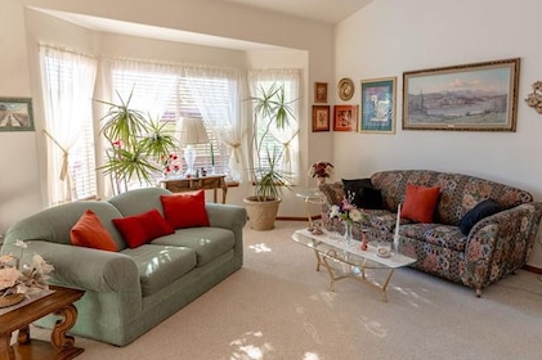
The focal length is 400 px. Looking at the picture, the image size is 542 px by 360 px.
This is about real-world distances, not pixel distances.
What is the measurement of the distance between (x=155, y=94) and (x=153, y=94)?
17 mm

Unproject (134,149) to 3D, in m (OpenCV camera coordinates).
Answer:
(-1.61, -0.37, 5.04)

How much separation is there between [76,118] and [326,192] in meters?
2.93

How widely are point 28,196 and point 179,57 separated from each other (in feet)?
8.39

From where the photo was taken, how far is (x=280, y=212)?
624 cm

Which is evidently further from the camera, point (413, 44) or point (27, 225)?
point (413, 44)

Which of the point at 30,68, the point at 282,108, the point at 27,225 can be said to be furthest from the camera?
the point at 282,108

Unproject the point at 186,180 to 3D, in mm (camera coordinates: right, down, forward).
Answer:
(-1038, 5, 5186)

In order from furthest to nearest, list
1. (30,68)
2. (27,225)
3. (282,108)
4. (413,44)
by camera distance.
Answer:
1. (282,108)
2. (413,44)
3. (30,68)
4. (27,225)

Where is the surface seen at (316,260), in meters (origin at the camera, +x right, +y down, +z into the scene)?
(0.52, 0.89, 4.39)

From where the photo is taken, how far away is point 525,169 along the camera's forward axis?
380cm

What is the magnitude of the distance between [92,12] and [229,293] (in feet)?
10.1

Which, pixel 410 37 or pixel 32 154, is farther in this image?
pixel 410 37

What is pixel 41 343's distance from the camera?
290 cm

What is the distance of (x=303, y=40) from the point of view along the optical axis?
5686 millimetres

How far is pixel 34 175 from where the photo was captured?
4.12 meters

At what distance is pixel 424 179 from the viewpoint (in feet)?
14.8

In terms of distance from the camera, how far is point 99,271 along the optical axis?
272 cm

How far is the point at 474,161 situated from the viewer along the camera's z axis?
168 inches

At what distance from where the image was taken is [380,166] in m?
5.43

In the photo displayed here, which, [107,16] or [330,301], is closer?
[330,301]

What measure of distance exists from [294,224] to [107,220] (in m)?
2.96

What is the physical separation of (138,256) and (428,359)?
7.65ft
